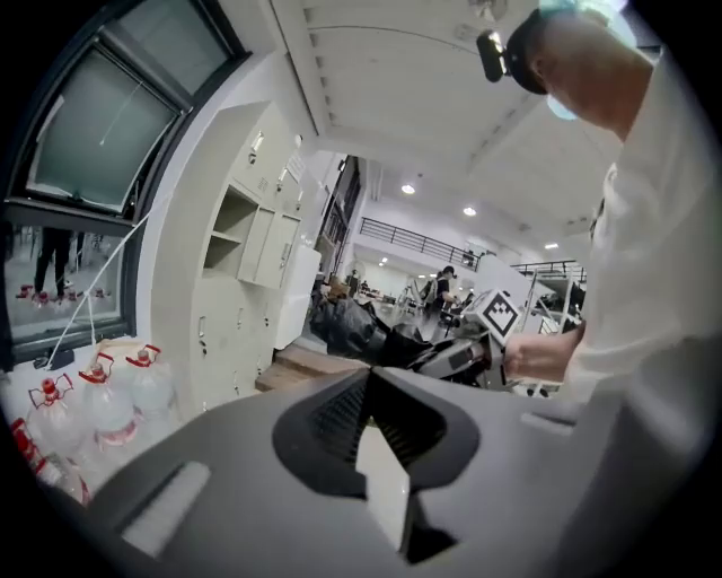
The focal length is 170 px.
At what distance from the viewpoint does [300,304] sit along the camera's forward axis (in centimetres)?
170.7

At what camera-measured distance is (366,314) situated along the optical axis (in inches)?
10.58

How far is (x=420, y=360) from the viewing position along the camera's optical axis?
0.23 metres

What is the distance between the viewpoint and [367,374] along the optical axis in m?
0.10

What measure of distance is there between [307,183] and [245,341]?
124.6cm

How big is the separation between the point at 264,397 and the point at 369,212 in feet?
16.80

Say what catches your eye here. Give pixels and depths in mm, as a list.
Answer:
- cream lockers (243,281): 844 mm
- umbrella (359,332): 242 mm

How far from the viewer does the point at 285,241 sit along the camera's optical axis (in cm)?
87.3

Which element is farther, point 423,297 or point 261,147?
point 423,297

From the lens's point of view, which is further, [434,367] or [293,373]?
[293,373]

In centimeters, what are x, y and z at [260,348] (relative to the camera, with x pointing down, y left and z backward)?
(47.6, 80.2, -116.9)

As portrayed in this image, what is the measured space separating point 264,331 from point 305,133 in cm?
211.6

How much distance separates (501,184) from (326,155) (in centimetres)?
245.6

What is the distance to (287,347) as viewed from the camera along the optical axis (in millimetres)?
1699

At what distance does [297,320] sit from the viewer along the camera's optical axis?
172.7cm

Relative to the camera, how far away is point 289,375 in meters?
1.40

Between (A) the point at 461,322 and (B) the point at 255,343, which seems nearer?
(A) the point at 461,322

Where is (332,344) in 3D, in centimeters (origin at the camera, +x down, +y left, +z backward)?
(8.7, 4.6, -24.6)
